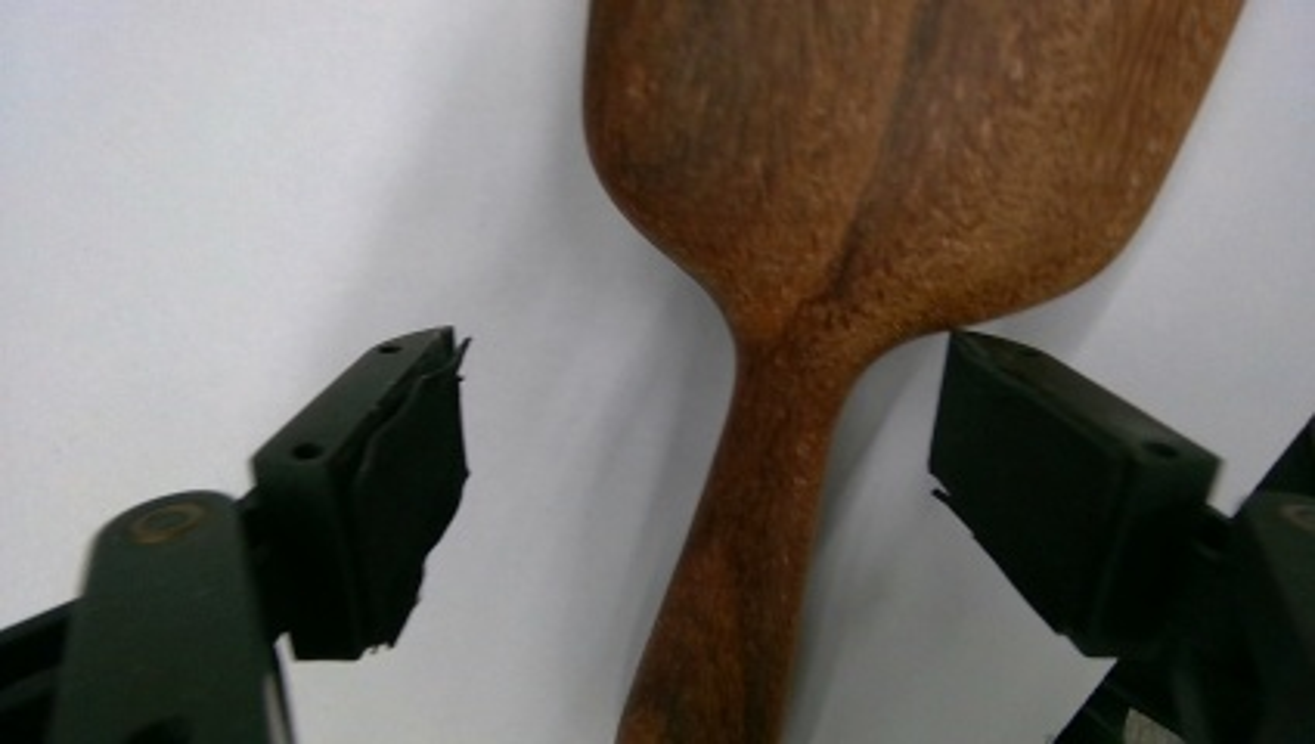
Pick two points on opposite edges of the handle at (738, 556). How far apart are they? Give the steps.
Physical size ≈ 2.0 cm
Opposite edges: (685, 540), (804, 576)
Size in the image = √((804 − 685)² + (576 − 540)²) = 124 px
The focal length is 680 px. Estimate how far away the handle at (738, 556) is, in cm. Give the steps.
Distance = focal length × physical size ÷ size in the image = 680 × 2.0 ÷ 124 = 11.0 cm
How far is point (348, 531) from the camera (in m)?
0.07
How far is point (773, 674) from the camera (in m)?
0.11
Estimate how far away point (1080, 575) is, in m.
0.07
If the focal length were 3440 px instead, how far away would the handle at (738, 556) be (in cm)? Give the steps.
Distance = focal length × physical size ÷ size in the image = 3440 × 2.0 ÷ 124 = 55.5 cm
